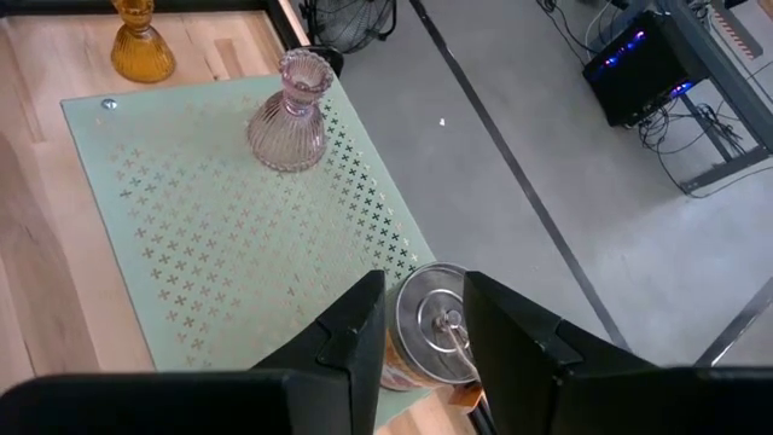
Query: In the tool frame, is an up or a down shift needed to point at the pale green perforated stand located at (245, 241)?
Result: down
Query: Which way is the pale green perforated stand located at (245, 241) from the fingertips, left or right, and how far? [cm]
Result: left by 12.6
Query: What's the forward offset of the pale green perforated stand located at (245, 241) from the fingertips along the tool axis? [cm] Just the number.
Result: 18.0
